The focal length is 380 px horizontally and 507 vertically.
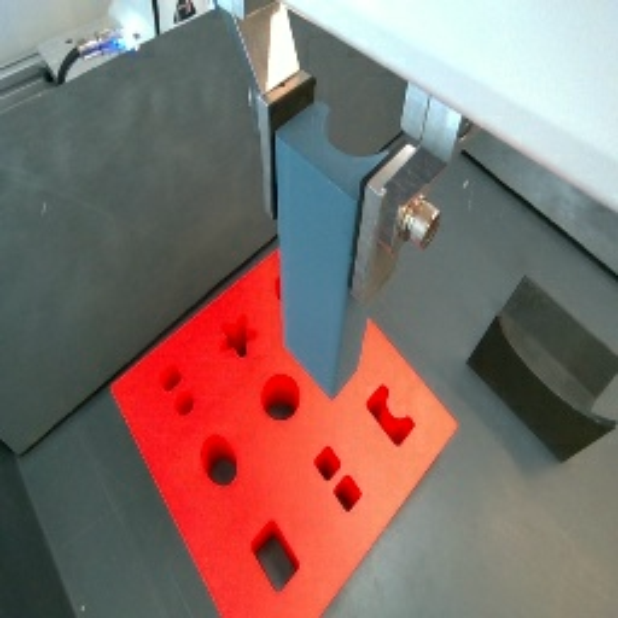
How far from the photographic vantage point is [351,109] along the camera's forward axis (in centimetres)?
52.6

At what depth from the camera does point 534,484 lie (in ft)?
1.226

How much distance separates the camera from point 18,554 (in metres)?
0.294

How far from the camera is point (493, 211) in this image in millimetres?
536

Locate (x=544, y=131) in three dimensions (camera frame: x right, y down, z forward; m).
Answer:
(0.042, -0.024, 0.066)

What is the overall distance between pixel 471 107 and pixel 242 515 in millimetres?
287

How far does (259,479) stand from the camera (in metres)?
0.315

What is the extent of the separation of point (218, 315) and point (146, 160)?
0.146 m

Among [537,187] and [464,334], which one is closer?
[464,334]

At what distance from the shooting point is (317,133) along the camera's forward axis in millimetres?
134

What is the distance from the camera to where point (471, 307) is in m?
0.463

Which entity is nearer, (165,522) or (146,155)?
(165,522)

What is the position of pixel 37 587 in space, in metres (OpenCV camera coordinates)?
(-0.206, 0.161, 0.292)

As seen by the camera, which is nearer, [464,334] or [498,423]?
[498,423]

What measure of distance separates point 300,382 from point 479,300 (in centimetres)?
25.6

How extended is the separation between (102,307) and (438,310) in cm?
37.6

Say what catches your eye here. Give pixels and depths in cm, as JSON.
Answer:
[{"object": "red board", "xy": [194, 496], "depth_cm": 30.7}]

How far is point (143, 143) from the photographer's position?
39.3 centimetres
